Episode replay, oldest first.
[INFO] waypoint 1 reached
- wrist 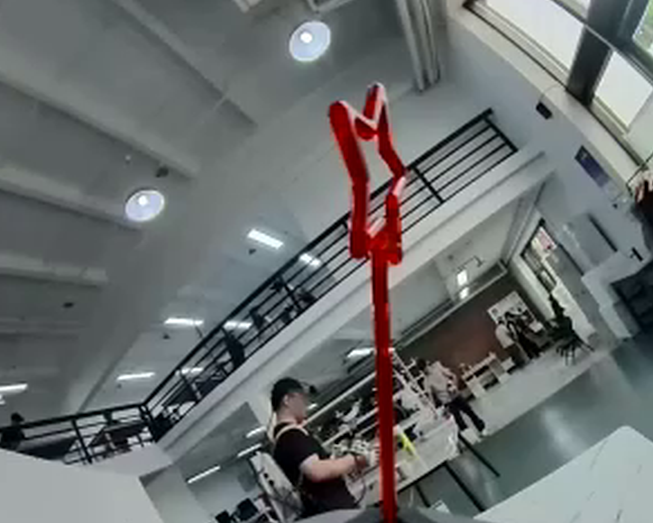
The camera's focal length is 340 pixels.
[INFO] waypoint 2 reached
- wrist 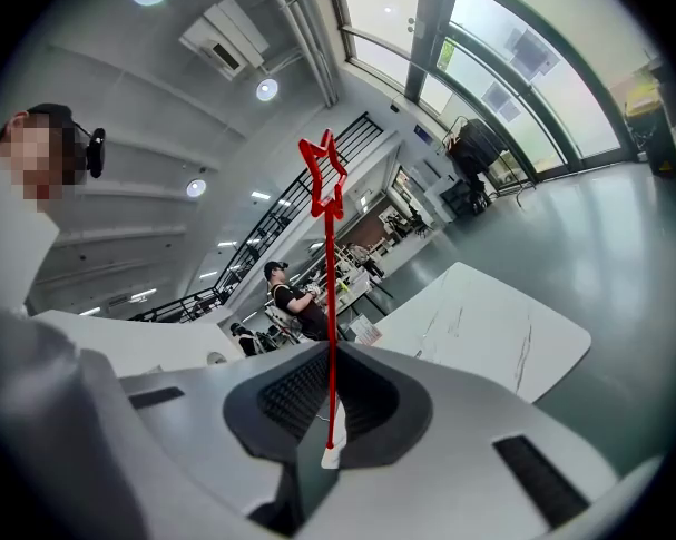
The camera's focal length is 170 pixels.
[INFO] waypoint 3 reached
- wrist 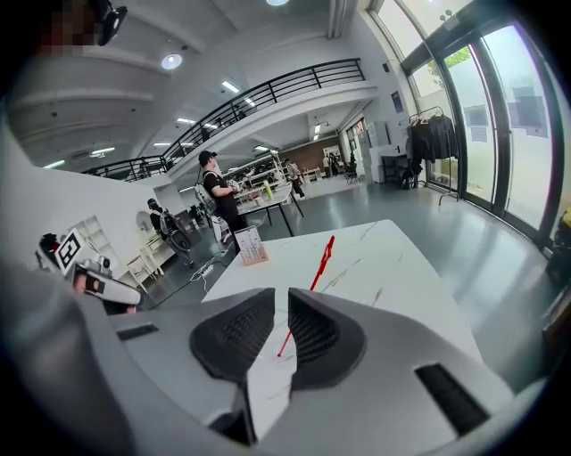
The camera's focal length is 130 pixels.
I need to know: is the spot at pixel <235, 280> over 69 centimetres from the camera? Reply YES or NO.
NO.
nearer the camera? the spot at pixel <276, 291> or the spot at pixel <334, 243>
The spot at pixel <276, 291>.
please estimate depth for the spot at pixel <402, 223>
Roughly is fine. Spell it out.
One hundred fifty-three centimetres.
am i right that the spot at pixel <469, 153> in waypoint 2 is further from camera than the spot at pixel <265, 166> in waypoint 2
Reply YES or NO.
NO.
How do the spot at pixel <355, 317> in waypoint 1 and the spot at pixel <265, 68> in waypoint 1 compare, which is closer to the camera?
The spot at pixel <355, 317> in waypoint 1.
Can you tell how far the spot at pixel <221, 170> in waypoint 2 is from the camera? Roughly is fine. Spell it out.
Four hundred fifty-five centimetres.
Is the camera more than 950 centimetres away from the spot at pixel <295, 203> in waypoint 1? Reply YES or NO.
NO.
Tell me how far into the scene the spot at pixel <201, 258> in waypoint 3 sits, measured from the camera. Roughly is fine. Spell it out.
Two hundred sixty-one centimetres.
